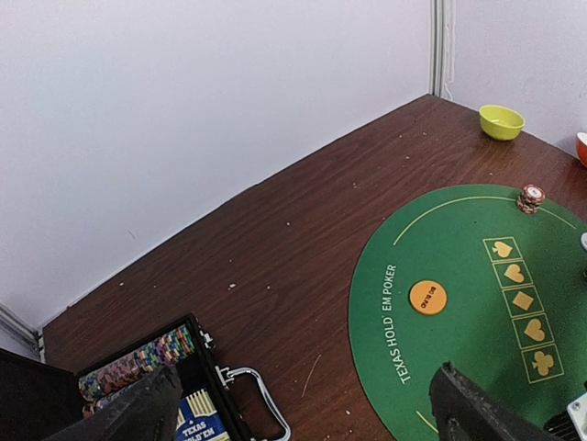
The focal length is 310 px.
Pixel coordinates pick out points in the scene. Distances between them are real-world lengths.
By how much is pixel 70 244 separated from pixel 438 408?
553 millimetres

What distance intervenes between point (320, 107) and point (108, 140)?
0.411 m

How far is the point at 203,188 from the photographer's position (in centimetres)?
53.8

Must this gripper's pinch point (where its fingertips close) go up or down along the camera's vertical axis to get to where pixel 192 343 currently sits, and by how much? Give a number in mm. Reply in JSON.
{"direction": "down", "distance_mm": 84}

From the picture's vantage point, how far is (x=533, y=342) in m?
0.290

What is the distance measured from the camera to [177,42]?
1.244ft

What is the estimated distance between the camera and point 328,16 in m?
0.502

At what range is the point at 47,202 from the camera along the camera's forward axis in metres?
0.366

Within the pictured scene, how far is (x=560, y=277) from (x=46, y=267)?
2.698 feet

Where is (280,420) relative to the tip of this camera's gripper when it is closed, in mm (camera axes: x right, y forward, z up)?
(-24, 193, -152)

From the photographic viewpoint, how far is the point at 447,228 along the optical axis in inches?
17.31

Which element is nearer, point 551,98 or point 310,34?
point 310,34

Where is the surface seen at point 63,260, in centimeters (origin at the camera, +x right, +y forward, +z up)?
(-41.2, 42.3, -5.5)

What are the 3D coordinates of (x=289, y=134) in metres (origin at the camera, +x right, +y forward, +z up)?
(-0.025, 0.595, 0.186)

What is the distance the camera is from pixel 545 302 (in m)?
0.319

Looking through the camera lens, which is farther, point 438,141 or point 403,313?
point 438,141

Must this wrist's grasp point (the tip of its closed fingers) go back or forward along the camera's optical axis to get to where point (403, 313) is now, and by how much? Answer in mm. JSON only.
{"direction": "forward", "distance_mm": 266}

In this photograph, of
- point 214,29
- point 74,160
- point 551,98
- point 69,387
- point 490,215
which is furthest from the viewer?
point 551,98

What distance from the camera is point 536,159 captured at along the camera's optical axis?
525mm

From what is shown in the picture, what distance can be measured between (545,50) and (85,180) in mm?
966

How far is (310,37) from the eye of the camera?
0.507 metres

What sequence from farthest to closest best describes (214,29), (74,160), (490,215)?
(490,215) > (214,29) > (74,160)

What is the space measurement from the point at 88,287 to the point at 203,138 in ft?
1.146

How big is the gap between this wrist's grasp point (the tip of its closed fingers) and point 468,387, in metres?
0.052

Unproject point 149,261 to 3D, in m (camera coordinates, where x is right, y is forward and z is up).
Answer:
(-0.265, 0.492, -0.057)

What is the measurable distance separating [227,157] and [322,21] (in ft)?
1.052

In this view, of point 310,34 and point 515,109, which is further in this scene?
point 515,109
